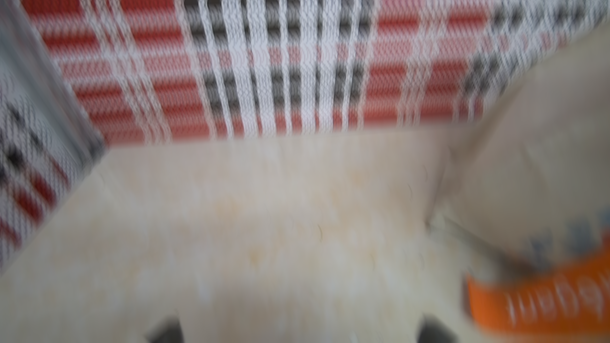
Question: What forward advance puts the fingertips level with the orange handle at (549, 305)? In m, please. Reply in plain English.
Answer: That'd be 0.044 m.

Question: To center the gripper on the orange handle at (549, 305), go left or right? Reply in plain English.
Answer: Hmm, right.

